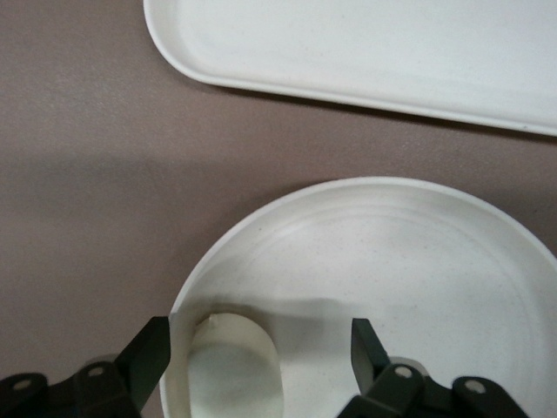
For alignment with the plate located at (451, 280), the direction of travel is right.
